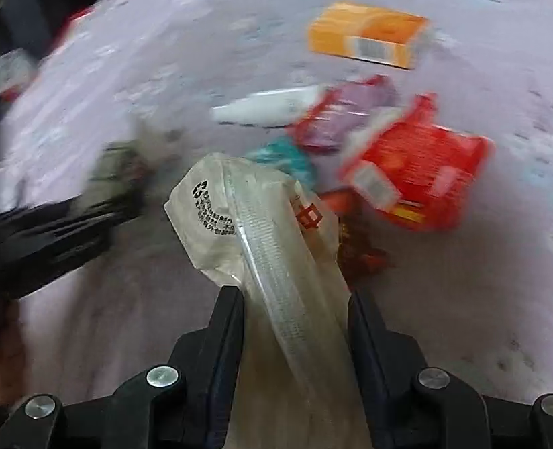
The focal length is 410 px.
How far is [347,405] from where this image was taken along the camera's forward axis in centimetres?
10.3

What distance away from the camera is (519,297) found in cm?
20.4

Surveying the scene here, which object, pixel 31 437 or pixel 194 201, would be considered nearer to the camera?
pixel 31 437

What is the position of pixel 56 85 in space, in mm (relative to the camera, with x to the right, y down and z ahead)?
(-336, -202, 533)

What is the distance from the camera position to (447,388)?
7.2 centimetres

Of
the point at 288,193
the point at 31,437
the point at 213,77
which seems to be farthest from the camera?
the point at 213,77

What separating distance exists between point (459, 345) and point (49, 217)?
10.82 inches

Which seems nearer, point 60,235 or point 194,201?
point 194,201

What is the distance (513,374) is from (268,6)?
0.43m

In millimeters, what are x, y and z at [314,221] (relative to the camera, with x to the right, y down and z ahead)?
(13, -1, 136)

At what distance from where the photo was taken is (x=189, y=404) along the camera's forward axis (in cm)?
7.7

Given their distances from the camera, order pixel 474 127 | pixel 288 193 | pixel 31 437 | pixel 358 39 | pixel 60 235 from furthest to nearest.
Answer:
1. pixel 358 39
2. pixel 474 127
3. pixel 60 235
4. pixel 288 193
5. pixel 31 437

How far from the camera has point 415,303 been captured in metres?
0.23

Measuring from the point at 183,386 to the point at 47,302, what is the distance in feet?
1.06

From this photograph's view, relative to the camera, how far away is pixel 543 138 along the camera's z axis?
0.24 metres

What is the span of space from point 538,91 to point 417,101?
11.0 cm

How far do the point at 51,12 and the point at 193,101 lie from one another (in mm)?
1047

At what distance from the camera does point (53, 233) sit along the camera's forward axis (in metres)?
0.20

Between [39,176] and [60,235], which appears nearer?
[60,235]

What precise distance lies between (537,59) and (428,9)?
0.12 m

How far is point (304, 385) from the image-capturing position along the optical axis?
0.345ft

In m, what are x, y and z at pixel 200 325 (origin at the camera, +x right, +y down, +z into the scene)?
(-0.051, 0.069, 0.271)

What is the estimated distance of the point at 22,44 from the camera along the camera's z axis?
1.06 m
